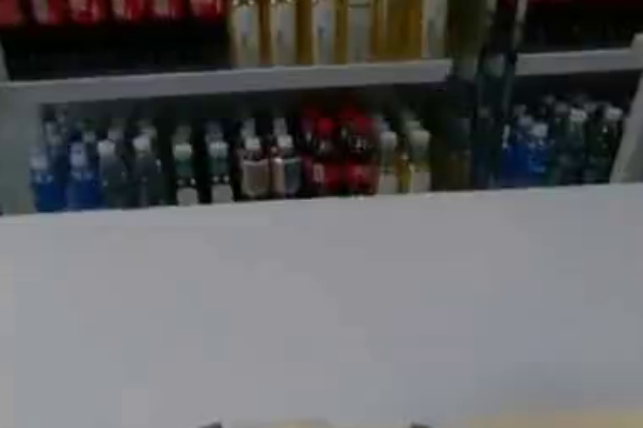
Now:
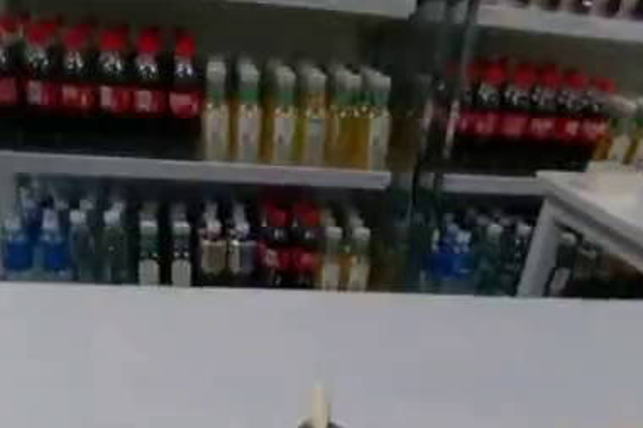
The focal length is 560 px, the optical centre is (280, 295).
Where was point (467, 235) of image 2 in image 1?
[544, 128]
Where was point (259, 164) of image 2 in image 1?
[298, 66]
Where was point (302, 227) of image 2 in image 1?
[351, 136]
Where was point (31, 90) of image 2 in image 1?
[36, 6]
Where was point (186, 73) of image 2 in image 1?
out of view
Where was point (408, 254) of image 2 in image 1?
[474, 158]
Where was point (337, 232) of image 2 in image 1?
[392, 138]
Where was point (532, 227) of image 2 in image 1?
[624, 110]
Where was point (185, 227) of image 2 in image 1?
[222, 148]
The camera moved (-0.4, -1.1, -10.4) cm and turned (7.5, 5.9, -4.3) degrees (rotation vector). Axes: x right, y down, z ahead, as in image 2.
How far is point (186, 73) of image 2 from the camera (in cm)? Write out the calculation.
Match in image 1: out of view, so can't triangulate
Estimated depth: about 112.9 cm
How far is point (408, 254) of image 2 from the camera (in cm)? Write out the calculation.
Match in image 1: (474, 158)
Lens distortion: small
With the camera's turn undone = (474, 158) rotated by (-7.5, -5.9, 4.3) degrees = (415, 249)
Shift in x = 415 - 408 = 7 px, too small to triangulate
Estimated depth: about 126.9 cm
